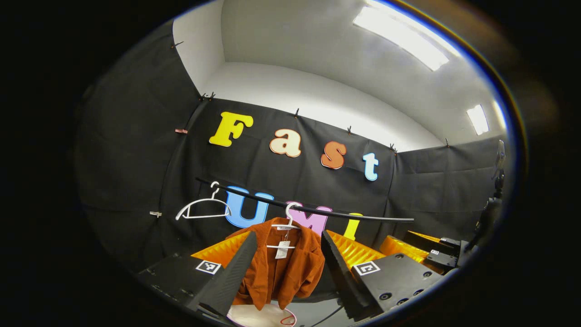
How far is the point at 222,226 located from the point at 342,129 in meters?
1.313

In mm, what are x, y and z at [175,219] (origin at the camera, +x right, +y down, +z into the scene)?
(-861, 453, 764)

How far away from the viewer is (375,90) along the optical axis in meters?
1.775

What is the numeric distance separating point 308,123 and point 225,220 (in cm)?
107.1

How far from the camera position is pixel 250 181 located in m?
0.954

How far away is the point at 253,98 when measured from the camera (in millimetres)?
1638

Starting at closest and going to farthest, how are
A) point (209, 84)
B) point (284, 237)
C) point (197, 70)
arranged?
point (284, 237) → point (197, 70) → point (209, 84)

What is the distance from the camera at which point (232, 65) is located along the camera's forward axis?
5.748 feet

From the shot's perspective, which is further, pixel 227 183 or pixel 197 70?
pixel 197 70

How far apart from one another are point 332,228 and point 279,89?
6.358 ft

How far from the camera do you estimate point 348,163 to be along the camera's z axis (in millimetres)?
1125

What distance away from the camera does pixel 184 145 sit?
92.0 cm

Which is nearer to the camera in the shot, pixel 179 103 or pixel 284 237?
pixel 284 237

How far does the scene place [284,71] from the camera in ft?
6.065

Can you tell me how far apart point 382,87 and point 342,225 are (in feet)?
7.526

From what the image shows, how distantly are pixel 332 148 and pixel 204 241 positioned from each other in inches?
51.18

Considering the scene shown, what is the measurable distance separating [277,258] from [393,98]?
278.0 centimetres

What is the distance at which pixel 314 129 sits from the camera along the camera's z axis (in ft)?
3.859

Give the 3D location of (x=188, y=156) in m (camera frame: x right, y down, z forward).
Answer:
(-0.782, -0.081, 0.912)

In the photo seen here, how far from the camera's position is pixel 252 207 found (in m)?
0.901

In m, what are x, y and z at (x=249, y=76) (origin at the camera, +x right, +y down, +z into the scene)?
(-0.603, -1.499, 1.727)

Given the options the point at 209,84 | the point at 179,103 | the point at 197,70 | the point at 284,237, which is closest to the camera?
the point at 284,237

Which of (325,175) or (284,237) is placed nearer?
(284,237)
